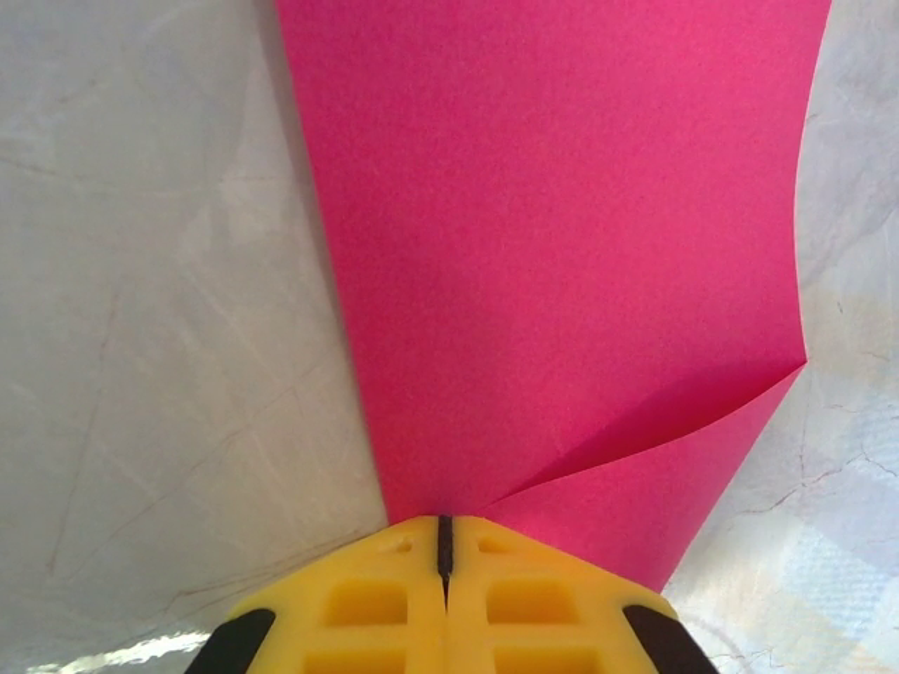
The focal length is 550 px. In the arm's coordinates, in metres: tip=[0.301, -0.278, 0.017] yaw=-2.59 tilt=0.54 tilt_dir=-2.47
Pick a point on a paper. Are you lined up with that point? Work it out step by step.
Paper: at (554, 181)
Spot straight below the gripper: (440, 540)
Gap right in the picture ≈ 0.018 m
Gap up in the picture ≈ 0.058 m
Picture right, in the arm's axes = (cos(yaw), sin(yaw)) = (cos(-2.59), sin(-2.59)) = (-0.852, -0.524)
Picture up, in the arm's axes = (-sin(yaw), cos(yaw)) = (0.524, -0.852)
Move = gap right × picture right + gap up × picture up = 0.018 × (-0.852, -0.524) + 0.058 × (0.524, -0.852) = (0.015, -0.059) m
Target = tip + move = (0.301, -0.278) + (0.015, -0.059) = (0.316, -0.337) m
Length of the move = √(0.015² + (-0.059)²) = 0.061 m
Lined up (within 0.02 m)? 0.061 ≥ 0.02, so no
